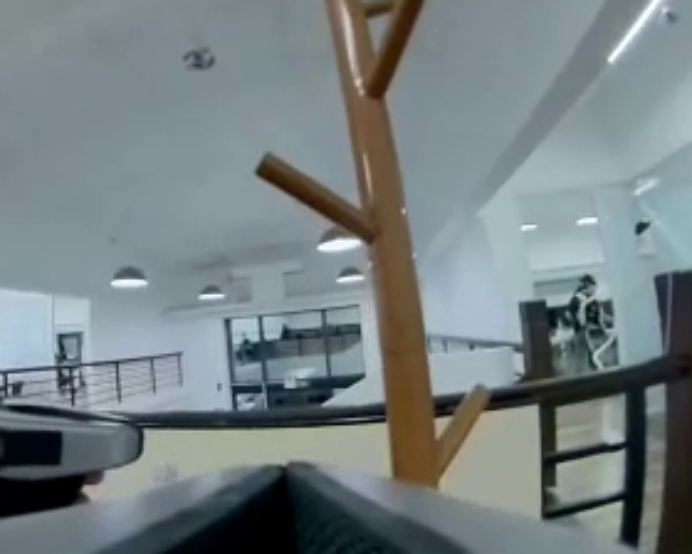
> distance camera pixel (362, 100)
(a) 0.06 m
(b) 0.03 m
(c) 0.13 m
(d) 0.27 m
d
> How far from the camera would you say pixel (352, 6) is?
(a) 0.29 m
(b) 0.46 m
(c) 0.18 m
a
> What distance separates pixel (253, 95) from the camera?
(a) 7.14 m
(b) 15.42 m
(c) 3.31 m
c
